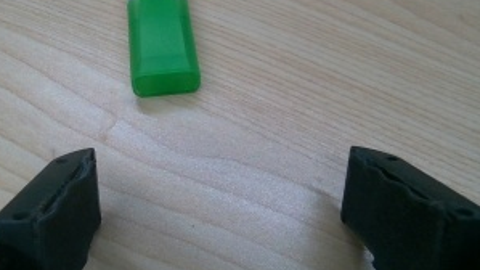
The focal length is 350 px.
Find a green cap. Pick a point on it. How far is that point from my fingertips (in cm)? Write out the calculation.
Where the fingertips would meet: pixel (218, 163), depth ≈ 11.2 cm
Green cap: pixel (164, 50), depth ≈ 12.3 cm
Ahead = object depth - fingertip depth = 12.3 - 11.2 = 1.1 cm
Right of the fingertips ≈ -1.8 cm
Down from the fingertips ≈ -3.9 cm
Distance = sqrt(ahead^2 + right^2 + down^2) = sqrt(1.1^2 + (-1.8)^2 + (-3.9)^2) = 4.4 cm
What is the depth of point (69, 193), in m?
0.072
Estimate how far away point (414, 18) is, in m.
0.150
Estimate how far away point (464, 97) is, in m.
0.131
